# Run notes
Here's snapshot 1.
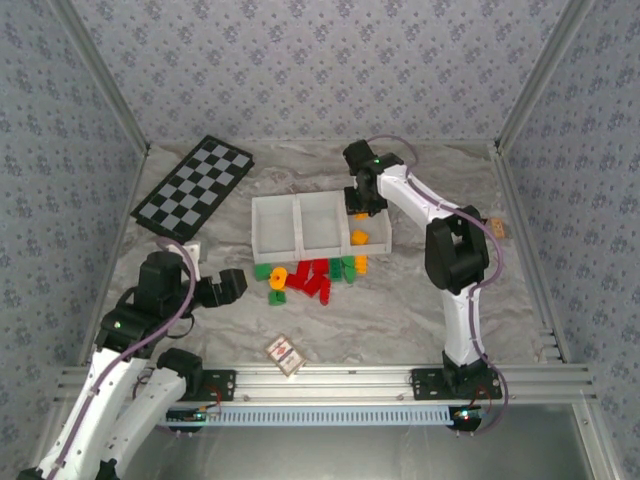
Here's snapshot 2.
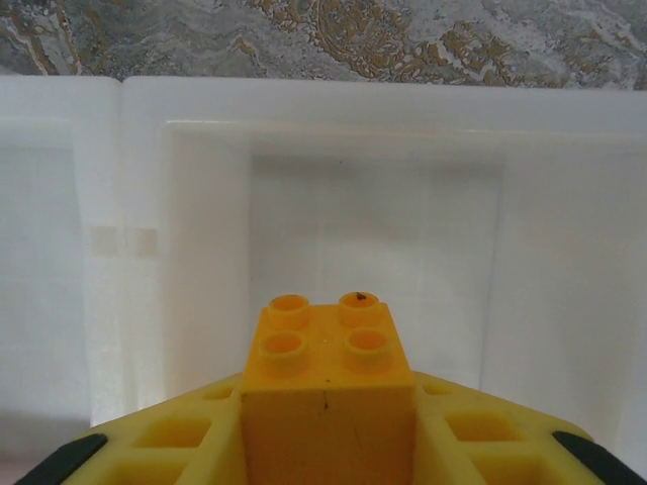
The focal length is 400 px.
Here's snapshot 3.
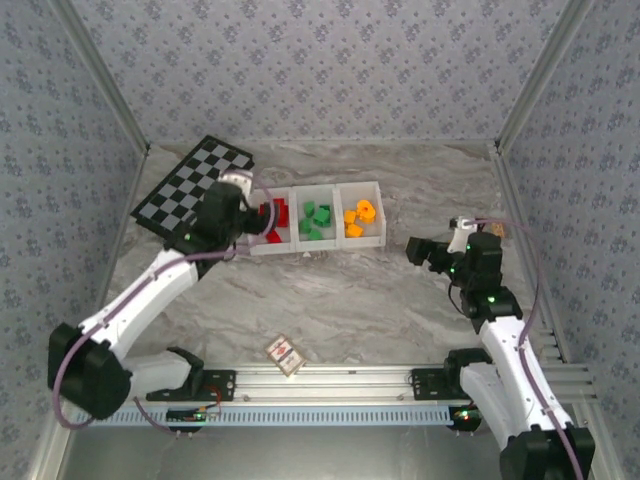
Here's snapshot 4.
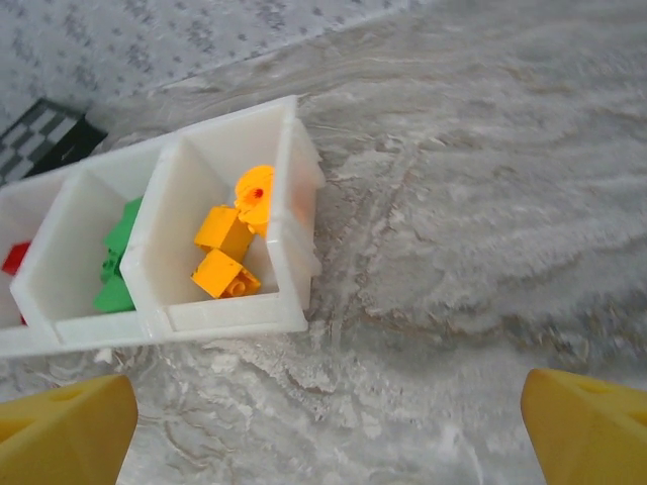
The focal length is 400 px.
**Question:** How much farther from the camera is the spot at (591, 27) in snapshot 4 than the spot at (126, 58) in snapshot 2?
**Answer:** 18.7 cm

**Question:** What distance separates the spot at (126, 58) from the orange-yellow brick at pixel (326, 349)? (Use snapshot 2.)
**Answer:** 14.5 cm

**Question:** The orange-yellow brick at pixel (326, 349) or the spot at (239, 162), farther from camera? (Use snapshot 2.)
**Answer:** the spot at (239, 162)

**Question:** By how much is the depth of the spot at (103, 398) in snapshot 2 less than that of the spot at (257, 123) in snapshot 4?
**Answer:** 23.8 cm

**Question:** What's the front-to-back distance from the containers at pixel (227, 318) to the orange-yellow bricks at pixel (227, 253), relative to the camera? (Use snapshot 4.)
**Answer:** 5.5 cm

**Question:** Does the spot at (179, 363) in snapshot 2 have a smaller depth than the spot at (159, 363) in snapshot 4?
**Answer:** yep

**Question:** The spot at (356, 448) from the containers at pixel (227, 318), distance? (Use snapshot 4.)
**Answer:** 11.8 cm

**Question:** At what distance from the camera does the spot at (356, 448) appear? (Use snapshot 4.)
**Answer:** 23.9 cm

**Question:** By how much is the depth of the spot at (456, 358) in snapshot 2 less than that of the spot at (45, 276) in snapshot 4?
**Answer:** 15.9 cm

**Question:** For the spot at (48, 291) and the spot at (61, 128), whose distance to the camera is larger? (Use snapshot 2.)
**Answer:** the spot at (48, 291)

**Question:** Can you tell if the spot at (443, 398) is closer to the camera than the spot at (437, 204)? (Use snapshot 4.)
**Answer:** yep

